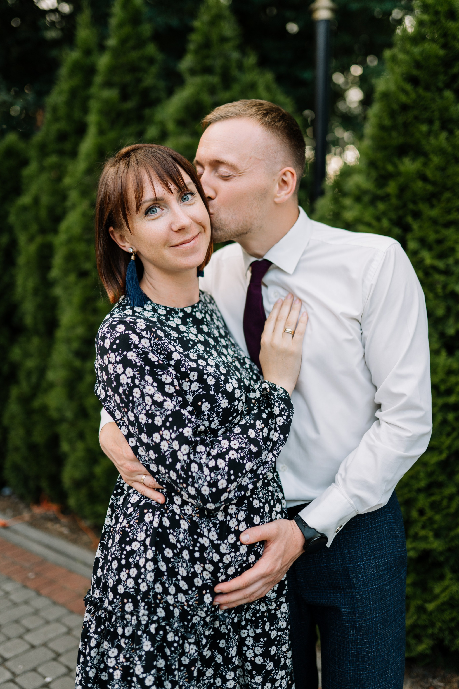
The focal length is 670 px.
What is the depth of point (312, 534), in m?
1.117
